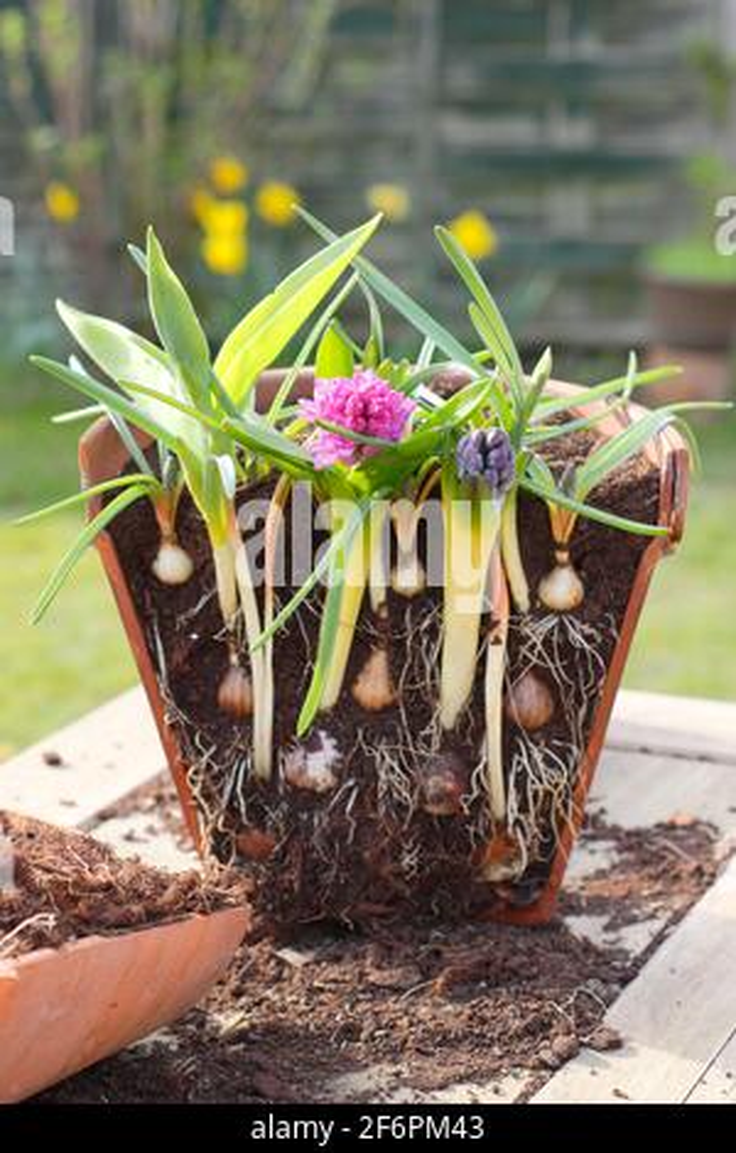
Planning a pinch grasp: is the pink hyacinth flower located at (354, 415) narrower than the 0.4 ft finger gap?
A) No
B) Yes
B
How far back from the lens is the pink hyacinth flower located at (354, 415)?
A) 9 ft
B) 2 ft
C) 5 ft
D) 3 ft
C
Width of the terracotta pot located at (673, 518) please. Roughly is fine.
1 ft
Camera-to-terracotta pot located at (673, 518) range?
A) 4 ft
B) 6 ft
B
